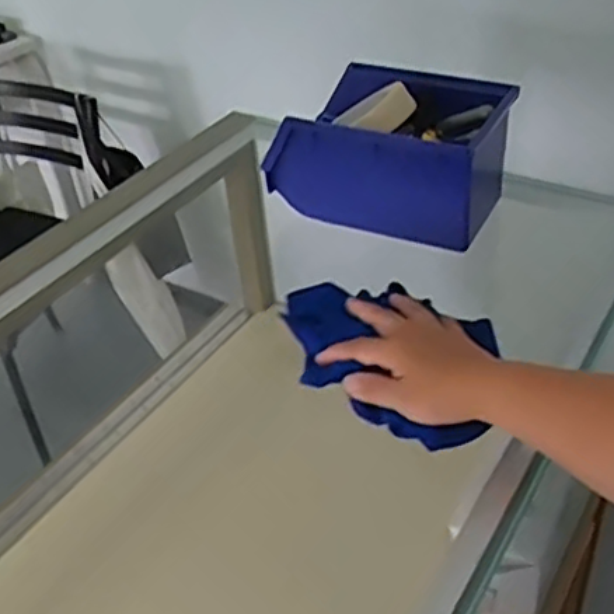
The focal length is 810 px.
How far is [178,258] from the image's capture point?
180.0 centimetres

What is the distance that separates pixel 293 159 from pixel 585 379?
377 mm

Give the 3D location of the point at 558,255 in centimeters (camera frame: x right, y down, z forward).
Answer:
(25.7, -5.2, 81.7)

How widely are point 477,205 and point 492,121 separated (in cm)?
10.3

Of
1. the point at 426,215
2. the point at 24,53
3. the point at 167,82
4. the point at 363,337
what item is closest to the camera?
the point at 363,337

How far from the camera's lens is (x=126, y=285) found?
174.5 cm

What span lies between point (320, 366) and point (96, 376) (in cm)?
168.8

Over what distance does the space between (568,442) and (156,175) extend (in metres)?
0.642

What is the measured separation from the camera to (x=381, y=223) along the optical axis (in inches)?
29.76

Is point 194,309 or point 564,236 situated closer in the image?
point 564,236

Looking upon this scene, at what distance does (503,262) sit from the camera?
0.860 m

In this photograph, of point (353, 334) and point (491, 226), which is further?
point (491, 226)

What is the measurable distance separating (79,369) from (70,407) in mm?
105

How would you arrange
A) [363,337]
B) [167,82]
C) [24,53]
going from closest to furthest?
[363,337] < [167,82] < [24,53]

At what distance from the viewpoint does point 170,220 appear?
1.759 meters

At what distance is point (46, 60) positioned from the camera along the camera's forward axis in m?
2.070

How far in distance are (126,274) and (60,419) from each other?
641 millimetres

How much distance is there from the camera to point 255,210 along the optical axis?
41.26 inches

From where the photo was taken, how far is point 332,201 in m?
0.770

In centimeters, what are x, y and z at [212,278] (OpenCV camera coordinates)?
(-24.2, -7.4, 209.2)

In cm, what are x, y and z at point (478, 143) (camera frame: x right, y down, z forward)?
(16.8, -15.9, 78.1)

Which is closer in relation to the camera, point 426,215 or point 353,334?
point 353,334

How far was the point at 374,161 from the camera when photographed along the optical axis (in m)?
0.713
